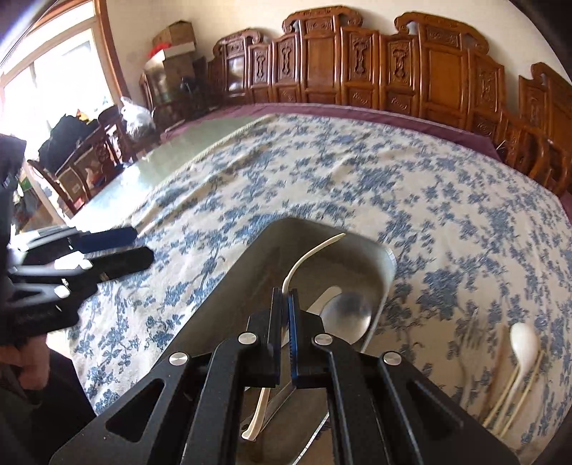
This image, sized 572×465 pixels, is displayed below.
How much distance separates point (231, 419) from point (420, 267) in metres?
0.233

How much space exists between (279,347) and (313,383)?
2.0 centimetres

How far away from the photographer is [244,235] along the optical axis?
28.2 centimetres

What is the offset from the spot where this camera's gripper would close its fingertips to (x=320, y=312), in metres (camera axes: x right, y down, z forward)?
(0.030, 0.026, 0.056)

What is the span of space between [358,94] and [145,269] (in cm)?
127.7

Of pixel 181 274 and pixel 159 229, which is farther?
pixel 159 229

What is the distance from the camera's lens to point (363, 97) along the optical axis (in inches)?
37.68

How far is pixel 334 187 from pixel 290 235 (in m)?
0.142

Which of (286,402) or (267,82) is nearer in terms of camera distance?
(286,402)

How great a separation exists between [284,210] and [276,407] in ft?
0.788

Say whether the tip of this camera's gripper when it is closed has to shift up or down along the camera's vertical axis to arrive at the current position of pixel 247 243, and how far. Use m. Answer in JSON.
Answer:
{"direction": "up", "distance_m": 0.034}

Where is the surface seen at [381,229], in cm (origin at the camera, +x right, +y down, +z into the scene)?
(11.9, -1.5, 25.2)

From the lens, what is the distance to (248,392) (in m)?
0.153

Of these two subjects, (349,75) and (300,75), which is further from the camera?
(300,75)

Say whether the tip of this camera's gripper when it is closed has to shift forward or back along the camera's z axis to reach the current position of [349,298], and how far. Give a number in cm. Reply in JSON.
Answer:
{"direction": "forward", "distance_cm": 5.1}

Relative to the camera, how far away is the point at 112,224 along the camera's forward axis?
0.381m

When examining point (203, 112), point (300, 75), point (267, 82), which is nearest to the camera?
point (300, 75)

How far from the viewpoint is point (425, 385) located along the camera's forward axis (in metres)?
0.048

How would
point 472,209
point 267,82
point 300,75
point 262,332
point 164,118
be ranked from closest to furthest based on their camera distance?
point 262,332 → point 472,209 → point 300,75 → point 267,82 → point 164,118

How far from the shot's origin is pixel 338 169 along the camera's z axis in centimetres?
35.5

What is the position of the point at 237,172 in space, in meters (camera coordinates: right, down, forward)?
(-0.090, -0.130, 0.399)

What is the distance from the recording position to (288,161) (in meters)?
0.399

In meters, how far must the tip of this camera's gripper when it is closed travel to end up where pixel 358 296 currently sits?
0.080

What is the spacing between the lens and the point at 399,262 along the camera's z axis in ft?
0.714

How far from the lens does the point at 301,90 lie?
1134mm

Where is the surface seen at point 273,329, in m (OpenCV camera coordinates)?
(-0.005, 0.037, 0.088)

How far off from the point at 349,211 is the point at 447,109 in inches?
41.13
